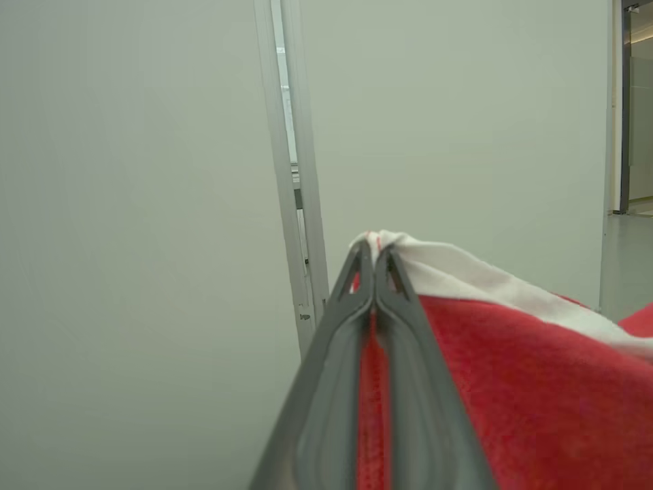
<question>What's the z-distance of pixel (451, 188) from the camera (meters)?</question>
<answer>Maybe 0.787 meters.</answer>
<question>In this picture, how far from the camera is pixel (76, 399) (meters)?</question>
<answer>Pixel (76, 399) sits about 0.617 meters away.</answer>
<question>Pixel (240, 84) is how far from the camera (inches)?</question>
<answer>Roughly 24.3 inches from the viewpoint.</answer>
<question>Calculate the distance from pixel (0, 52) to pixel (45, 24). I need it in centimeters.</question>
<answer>About 7.8 centimeters.</answer>
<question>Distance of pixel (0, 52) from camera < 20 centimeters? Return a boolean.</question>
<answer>False</answer>
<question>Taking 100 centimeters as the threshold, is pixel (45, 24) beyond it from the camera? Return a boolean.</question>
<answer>False</answer>
